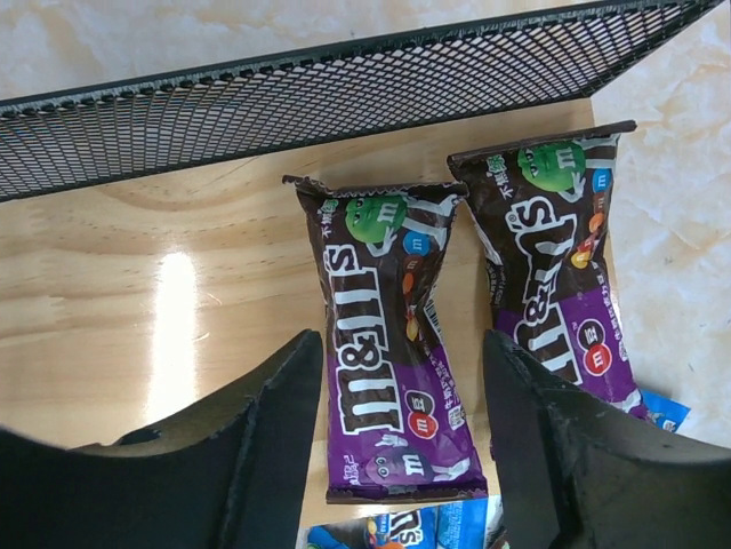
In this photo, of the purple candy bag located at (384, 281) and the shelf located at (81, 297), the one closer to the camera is the purple candy bag.
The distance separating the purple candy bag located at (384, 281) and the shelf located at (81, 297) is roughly one hundred twenty-four millimetres.
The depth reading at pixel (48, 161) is one hundred fifty-eight millimetres.
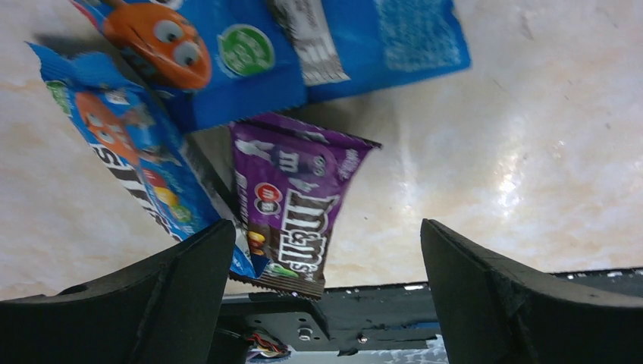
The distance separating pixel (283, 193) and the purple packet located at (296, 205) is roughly eight millimetres.
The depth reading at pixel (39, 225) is two hundred thirteen millimetres.
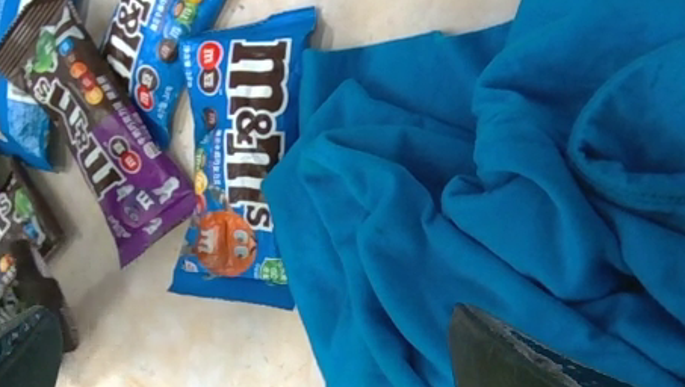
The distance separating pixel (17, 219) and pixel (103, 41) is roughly one hundred twenty-two millimetres.
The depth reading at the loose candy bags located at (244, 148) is two hundred eighty-five millimetres.
